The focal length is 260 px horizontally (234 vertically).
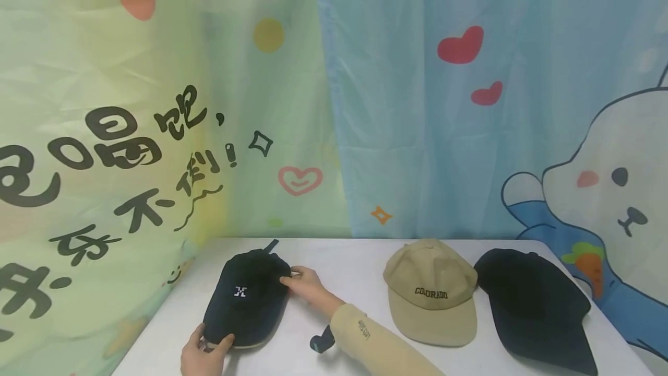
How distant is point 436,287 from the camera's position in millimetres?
546

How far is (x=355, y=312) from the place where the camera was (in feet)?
1.492

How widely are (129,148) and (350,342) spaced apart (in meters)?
0.544

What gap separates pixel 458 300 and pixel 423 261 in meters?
0.130

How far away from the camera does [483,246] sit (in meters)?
0.694

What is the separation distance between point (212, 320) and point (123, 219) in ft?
0.987

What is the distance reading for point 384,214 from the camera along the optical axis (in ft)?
2.360

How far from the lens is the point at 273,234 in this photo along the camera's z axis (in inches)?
32.70

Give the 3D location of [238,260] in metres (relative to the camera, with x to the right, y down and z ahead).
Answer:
(-0.214, 0.198, 0.637)

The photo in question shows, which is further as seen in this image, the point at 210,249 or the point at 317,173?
the point at 210,249

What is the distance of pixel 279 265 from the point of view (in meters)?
0.646

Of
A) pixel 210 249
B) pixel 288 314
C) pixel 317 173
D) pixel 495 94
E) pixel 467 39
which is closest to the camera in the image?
pixel 467 39

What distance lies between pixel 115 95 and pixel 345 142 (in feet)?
1.467

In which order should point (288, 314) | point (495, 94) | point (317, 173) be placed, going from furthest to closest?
point (317, 173), point (288, 314), point (495, 94)

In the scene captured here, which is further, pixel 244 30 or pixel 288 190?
pixel 288 190

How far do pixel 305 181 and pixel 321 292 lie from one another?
31.5 centimetres

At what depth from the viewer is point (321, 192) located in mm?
722

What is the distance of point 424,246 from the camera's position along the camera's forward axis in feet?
1.900

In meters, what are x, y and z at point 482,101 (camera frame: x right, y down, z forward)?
(0.319, -0.194, 0.521)

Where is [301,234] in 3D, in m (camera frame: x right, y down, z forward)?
(-0.074, 0.163, 0.817)

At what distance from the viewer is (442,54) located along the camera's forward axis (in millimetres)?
480

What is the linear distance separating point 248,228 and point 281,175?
0.827ft

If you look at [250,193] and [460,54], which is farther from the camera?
[250,193]
